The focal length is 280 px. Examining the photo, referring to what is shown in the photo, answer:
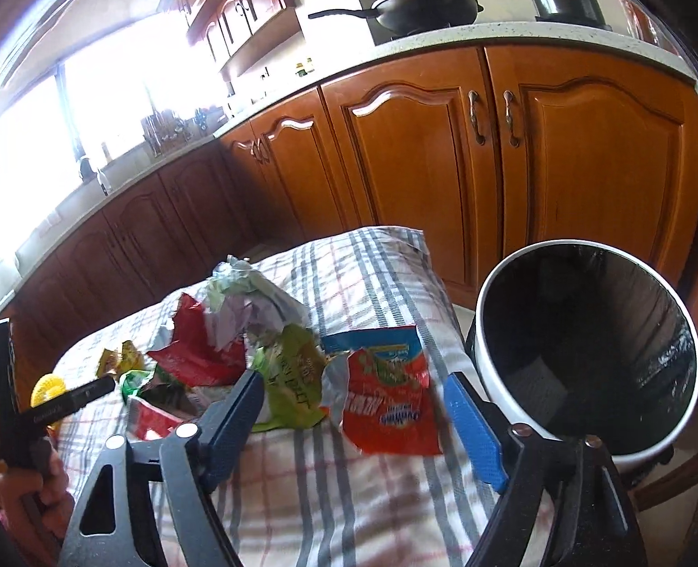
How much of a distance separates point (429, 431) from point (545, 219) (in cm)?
51.7

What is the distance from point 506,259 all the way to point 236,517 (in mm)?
273

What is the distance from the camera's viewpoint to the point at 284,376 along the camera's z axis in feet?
0.575

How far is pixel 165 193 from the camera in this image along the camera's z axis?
3.642ft

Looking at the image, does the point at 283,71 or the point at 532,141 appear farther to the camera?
the point at 283,71

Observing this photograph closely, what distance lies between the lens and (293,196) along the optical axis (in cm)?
103.4

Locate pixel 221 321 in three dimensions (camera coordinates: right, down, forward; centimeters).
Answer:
(-7.8, 2.3, 15.6)

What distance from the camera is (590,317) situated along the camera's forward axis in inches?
8.06

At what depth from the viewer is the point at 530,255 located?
201mm

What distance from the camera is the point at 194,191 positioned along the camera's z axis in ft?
3.964

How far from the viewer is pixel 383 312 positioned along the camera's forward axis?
214 millimetres

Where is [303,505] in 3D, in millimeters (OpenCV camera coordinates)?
(-27, 126, 120)

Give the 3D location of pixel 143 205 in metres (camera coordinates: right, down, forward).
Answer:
(-1.000, -0.396, 1.046)

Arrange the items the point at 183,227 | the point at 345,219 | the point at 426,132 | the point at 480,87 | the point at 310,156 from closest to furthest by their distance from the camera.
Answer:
the point at 480,87 < the point at 426,132 < the point at 310,156 < the point at 345,219 < the point at 183,227

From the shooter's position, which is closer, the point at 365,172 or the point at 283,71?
the point at 365,172

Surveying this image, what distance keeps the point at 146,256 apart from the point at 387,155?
1223 mm

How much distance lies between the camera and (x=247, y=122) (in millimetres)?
928

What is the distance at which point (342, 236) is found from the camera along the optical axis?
354 millimetres

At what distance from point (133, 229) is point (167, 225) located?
0.184 m

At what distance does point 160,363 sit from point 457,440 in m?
0.187

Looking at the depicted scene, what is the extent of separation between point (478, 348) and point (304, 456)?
12.7 centimetres

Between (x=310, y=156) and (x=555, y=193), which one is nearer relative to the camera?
(x=555, y=193)

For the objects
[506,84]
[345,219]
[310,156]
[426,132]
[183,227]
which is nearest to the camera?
[506,84]
